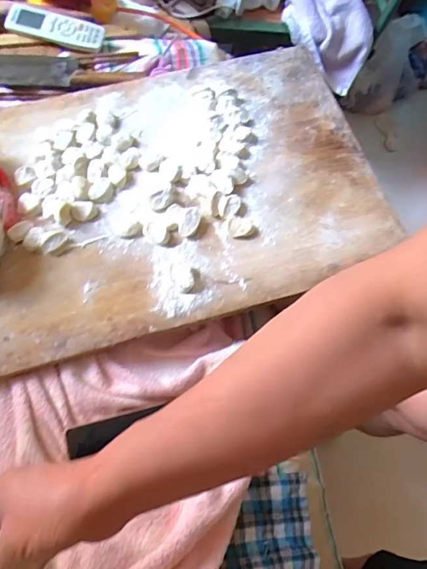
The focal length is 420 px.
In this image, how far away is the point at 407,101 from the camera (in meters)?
1.610

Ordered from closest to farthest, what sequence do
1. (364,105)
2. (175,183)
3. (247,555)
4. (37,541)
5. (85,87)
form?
(37,541), (247,555), (175,183), (85,87), (364,105)

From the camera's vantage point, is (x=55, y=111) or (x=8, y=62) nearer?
(x=55, y=111)

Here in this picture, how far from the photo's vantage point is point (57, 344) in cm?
46.6

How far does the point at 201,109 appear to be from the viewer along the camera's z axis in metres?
0.611

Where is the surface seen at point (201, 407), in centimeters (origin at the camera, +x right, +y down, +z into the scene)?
(-0.8, 7.5, 24.8)

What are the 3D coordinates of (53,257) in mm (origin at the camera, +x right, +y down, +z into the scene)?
(-201, -33, 512)

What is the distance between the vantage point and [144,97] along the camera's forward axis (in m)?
0.626

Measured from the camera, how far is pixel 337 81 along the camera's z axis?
108.8 centimetres

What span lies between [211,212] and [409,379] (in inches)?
14.33

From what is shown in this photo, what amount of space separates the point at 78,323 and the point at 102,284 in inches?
2.22

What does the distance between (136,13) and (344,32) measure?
0.482 m

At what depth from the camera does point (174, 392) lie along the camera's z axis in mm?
481

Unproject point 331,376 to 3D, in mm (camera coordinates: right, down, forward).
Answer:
(66, 53, 241)

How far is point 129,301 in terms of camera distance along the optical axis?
1.633 feet

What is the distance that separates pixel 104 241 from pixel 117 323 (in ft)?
0.369

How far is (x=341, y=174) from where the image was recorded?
0.612 metres

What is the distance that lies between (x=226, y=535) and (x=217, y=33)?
0.965 metres

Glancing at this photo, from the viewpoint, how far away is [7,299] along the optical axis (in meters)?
0.485

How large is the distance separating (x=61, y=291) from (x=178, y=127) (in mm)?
289

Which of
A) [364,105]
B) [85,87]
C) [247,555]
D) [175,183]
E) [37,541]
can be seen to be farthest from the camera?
[364,105]

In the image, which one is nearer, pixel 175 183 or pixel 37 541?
pixel 37 541

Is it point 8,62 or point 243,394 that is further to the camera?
point 8,62
